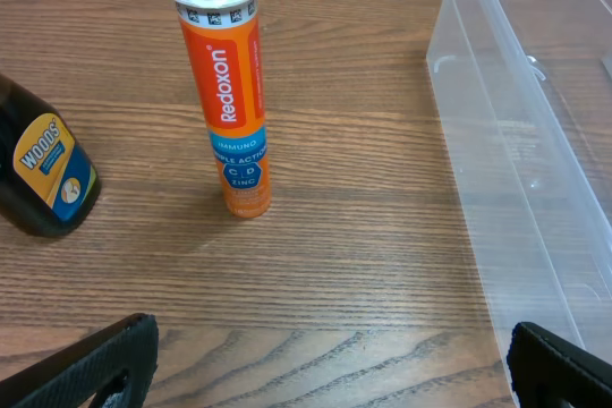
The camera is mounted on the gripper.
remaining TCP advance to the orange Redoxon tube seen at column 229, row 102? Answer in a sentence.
For the fingertips to be even with the orange Redoxon tube seen at column 229, row 102, the arm must advance 8 cm.
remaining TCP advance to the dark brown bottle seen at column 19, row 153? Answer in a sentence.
For the fingertips to be even with the dark brown bottle seen at column 19, row 153, the arm must advance 8 cm.
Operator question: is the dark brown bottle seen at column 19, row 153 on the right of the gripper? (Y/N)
N
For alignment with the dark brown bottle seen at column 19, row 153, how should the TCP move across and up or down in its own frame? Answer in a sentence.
The alignment correction needed for the dark brown bottle seen at column 19, row 153 in the end effector's frame is 14 cm left and 2 cm up.
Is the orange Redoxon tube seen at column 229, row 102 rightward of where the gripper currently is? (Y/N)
N
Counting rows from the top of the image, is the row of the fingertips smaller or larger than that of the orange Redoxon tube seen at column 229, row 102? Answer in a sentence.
The row number is larger for the fingertips.
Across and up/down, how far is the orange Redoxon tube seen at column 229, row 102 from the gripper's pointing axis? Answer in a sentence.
The alignment correction needed for the orange Redoxon tube seen at column 229, row 102 in the gripper's frame is 4 cm left and 4 cm up.
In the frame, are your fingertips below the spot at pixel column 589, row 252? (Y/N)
Y.
